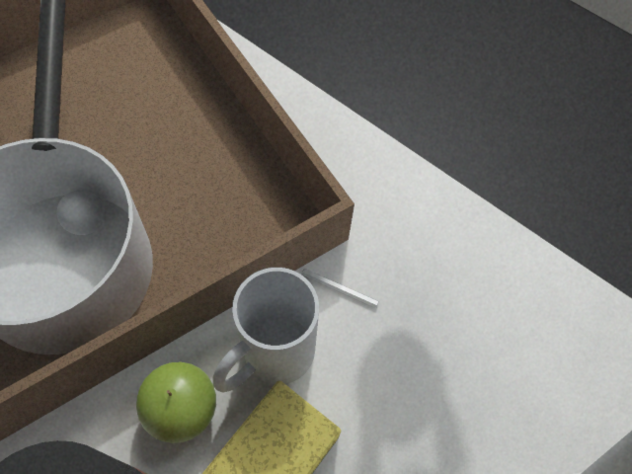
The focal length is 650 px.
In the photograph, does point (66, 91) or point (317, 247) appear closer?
point (317, 247)

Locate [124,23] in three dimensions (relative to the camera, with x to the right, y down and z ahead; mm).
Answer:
(-221, -247, 747)

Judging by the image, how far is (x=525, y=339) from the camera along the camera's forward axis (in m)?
0.60

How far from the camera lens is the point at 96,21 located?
747 mm

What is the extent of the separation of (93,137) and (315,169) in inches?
9.96

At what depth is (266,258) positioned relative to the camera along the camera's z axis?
55.7 centimetres

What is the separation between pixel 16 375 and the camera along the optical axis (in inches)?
22.43

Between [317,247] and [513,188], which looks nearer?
[317,247]

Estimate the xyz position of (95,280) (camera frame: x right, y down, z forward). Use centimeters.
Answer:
(-20.7, 4.1, 60.6)

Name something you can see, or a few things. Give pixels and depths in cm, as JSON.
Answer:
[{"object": "mug", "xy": [272, 321], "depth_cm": 59.7}]

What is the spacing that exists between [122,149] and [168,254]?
5.21 inches

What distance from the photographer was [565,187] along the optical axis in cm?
152.0

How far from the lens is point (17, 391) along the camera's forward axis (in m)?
0.49

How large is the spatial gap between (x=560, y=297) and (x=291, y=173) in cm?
29.1

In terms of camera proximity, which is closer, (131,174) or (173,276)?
(173,276)

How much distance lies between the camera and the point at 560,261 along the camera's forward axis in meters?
0.64

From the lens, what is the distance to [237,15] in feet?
5.64

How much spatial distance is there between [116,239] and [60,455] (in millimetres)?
338
